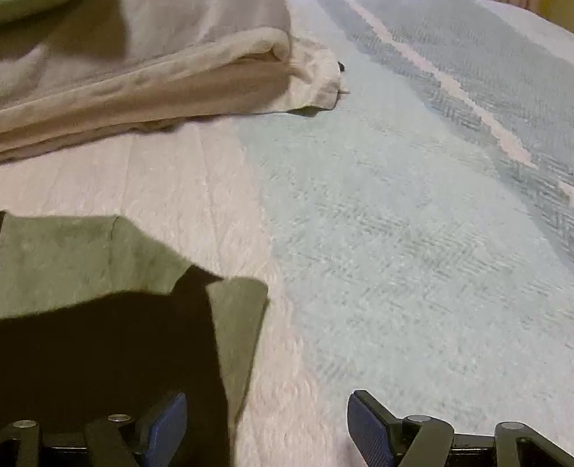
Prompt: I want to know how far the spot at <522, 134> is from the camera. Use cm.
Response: 41.2 cm

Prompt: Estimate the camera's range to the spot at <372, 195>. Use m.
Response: 0.330 m

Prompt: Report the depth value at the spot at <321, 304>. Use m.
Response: 0.253 m

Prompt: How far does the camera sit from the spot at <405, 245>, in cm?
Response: 29.0 cm

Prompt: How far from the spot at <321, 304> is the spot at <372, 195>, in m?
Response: 0.115 m

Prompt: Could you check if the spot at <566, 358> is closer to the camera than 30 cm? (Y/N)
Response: Y

